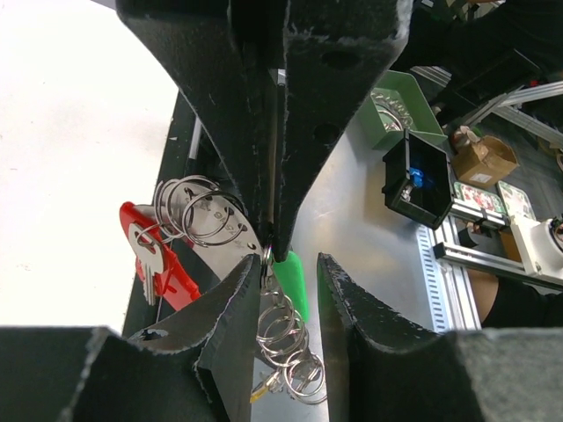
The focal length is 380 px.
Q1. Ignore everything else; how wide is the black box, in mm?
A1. 149

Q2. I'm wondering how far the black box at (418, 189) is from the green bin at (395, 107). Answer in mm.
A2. 225

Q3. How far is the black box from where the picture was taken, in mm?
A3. 824

